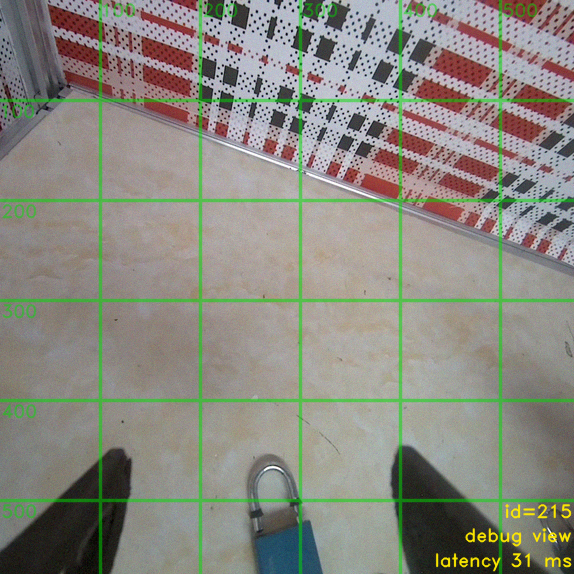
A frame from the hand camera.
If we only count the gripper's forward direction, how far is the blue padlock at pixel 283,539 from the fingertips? 6.7 centimeters
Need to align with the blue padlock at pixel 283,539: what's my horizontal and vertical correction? 1.8 centimeters right, 16.5 centimeters down
